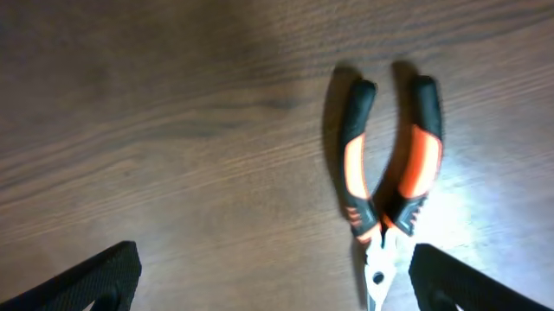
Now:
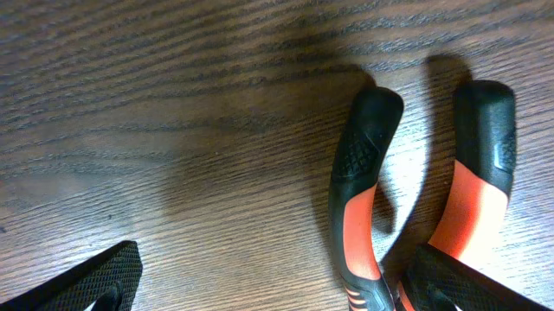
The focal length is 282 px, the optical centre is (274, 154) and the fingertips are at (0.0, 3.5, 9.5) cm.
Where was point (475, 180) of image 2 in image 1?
[422, 133]
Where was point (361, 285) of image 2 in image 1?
[357, 203]
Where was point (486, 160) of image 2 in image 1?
[426, 120]
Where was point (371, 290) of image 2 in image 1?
[363, 207]
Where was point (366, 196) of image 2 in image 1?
[359, 139]
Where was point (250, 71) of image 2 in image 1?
[286, 72]
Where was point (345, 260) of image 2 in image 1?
[346, 185]
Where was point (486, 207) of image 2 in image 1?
[429, 150]
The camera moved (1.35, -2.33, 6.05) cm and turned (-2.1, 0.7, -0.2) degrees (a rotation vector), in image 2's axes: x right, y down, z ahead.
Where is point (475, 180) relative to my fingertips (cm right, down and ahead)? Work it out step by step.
In image 1: (422, 133)
Lens distortion: small
With the camera's turn undone = (422, 133) rotated by (2.1, -0.7, 0.2) degrees = (418, 123)
Shift in x = 418 - 475 = -57 px
Pixels from centre = 418 - 274 = 144 px
Depth = (focal length · move right - pixels from centre · move ahead) / shift = (282 · 1.35 - 144 · 6.05) / (-57) = (380.7 - 871.2) / (-57) = -490.5 / (-57) = 8.6 cm
Right of the camera = (x - centre x) · depth / focal length = (475 - 274) · 8.6 / 282 = 6.1 cm
Down from the camera = (y - centre y) · depth / focal length = (180 - 154) · 8.6 / 282 = 0.8 cm
Offset = (right, down, depth) - fingertips = (6.1, 0.8, 8.6) - (0.0, 3.5, 9.5) = (6.1, -2.7, -0.9) cm
Would closing now pinch that exact spot? no
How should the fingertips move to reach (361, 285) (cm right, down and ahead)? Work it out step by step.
In image 1: (357, 203)
Lens distortion: small
With the camera's turn undone = (357, 203) rotated by (2.1, -0.7, 0.2) degrees = (353, 193)
Shift in y = 193 - 285 = -92 px
Pixels from centre = 193 - 154 = 39 px
Depth = (focal length · move down - pixels from centre · move ahead) / shift = (282 · (-2.33) - 39 · 6.05) / (-92) = (-657.06 - 235.95) / (-92) = -893.01 / (-92) = 9.7 cm
Right of the camera = (x - centre x) · depth / focal length = (361 - 274) · 9.7 / 282 = 3.0 cm
Down from the camera = (y - centre y) · depth / focal length = (285 - 154) · 9.7 / 282 = 4.5 cm
Offset = (right, down, depth) - fingertips = (3.0, 4.5, 9.7) - (0.0, 3.5, 9.5) = (3.0, 1.0, 0.2) cm
Would closing now pinch that exact spot? maybe
